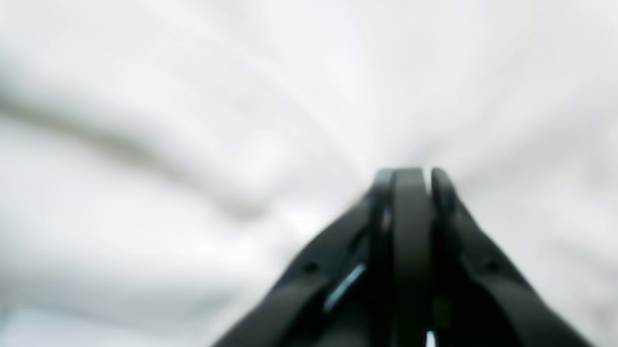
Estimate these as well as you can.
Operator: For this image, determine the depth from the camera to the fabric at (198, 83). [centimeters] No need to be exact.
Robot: 16 centimeters
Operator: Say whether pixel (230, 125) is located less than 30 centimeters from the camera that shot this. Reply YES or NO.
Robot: YES
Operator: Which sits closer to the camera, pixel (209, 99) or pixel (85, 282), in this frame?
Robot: Pixel (85, 282)
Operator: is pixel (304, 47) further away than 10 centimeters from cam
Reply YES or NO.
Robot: YES
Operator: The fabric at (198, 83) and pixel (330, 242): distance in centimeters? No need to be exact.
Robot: 8 centimeters
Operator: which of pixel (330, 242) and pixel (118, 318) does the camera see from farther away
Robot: Pixel (118, 318)
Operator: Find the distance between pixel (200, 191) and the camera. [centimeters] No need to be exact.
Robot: 14 centimeters
